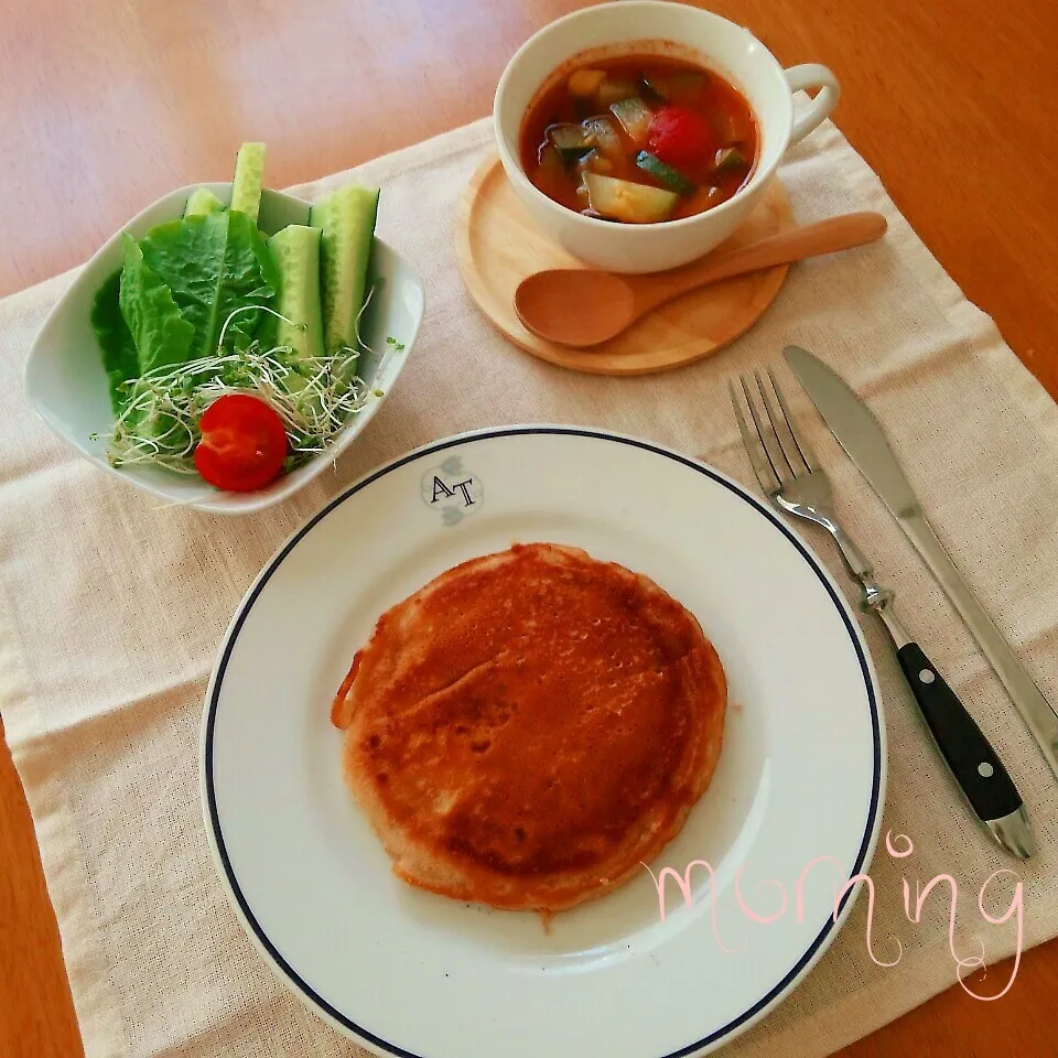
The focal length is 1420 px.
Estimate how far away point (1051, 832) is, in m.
0.502
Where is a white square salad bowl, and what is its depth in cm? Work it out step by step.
Location: (87, 385)
Edges: (28, 391), (421, 319)
Apparent span = √((421 - 28)² + (391 - 319)²) = 400 px
Physical span ≈ 15.6 cm
Depth = focal length × physical span / apparent span = 1420 × 15.6 / 400 = 55.4 cm
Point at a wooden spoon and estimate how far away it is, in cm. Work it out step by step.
Location: (640, 295)
Edges: (521, 319), (885, 223)
Apparent span = √((885 - 521)² + (319 - 223)²) = 376 px
Physical span ≈ 15.7 cm
Depth = focal length × physical span / apparent span = 1420 × 15.7 / 376 = 59.3 cm
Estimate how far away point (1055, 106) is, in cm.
64.9
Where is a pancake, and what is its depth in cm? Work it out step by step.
Location: (532, 729)
Edges: (357, 798), (714, 652)
Apparent span = √((714 - 357)² + (798 - 652)²) = 386 px
Physical span ≈ 13.5 cm
Depth = focal length × physical span / apparent span = 1420 × 13.5 / 386 = 49.7 cm
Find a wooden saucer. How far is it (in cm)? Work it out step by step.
Location: (654, 336)
Edges: (455, 250), (759, 316)
Apparent span = √((759 - 455)² + (316 - 250)²) = 311 px
Physical span ≈ 13.2 cm
Depth = focal length × physical span / apparent span = 1420 × 13.2 / 311 = 60.3 cm
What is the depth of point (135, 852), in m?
0.512
